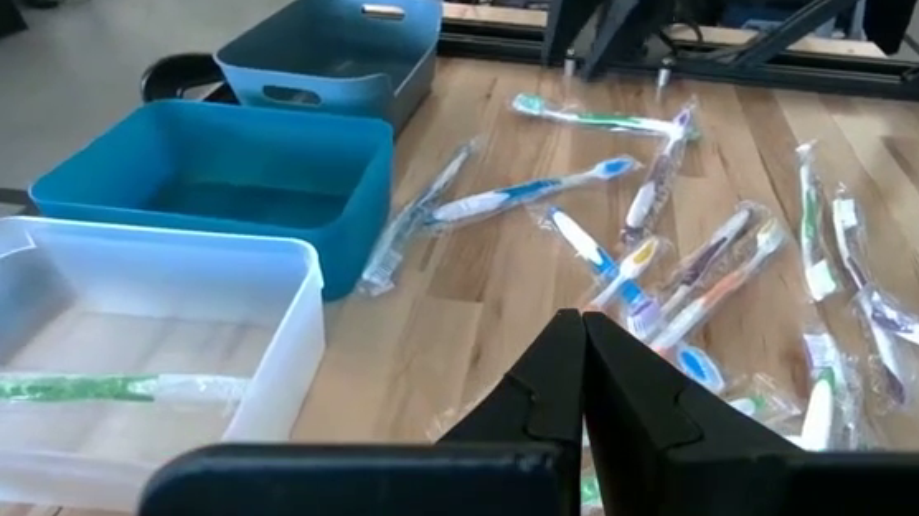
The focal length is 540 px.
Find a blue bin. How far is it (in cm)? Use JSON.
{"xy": [218, 167], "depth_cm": 42.2}
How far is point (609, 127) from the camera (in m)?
0.534
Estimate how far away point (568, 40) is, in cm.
36.5
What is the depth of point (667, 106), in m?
0.578
